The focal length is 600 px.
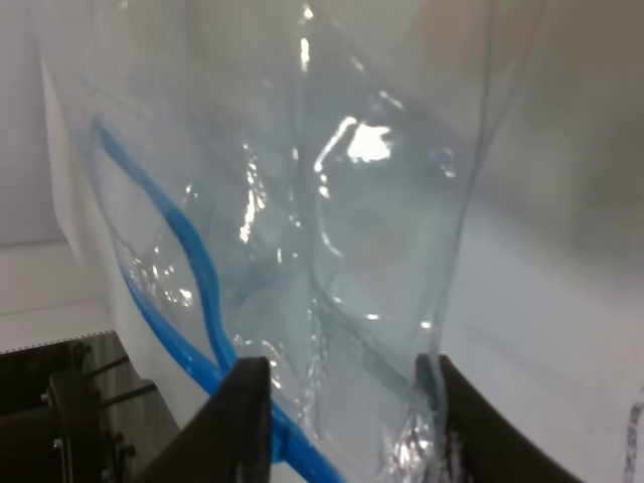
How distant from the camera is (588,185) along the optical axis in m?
0.147

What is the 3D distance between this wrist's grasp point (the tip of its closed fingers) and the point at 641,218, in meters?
0.078

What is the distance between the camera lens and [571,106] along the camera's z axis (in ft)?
0.487

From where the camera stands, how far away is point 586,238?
0.149 m

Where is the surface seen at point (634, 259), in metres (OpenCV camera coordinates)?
(0.071, 0.003, 0.139)

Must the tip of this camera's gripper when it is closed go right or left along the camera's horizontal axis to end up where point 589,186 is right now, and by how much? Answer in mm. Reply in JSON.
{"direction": "right", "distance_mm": 60}

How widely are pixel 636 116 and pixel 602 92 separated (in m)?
0.010

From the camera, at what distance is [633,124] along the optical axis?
135 millimetres

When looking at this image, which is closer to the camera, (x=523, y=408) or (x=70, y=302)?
(x=523, y=408)

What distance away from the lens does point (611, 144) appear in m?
0.140

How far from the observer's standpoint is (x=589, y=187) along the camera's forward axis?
0.146 metres

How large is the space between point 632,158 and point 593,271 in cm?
2.8

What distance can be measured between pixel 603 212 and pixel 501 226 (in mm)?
32

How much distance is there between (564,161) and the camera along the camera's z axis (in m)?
0.152

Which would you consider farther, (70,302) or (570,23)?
(70,302)

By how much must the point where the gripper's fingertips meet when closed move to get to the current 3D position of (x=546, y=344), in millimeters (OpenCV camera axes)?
(56, -4, 43)

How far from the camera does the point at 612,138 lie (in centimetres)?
14.0

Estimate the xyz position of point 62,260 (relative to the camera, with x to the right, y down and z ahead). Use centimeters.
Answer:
(-49.2, 2.8, 117.1)

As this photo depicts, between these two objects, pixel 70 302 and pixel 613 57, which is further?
pixel 70 302

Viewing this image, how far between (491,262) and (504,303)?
12mm

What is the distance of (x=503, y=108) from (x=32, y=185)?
787 millimetres

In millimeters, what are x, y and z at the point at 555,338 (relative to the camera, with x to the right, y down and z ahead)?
(62, 24, 160)

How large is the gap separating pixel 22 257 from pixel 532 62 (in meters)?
1.157

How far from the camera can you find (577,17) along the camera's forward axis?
144mm
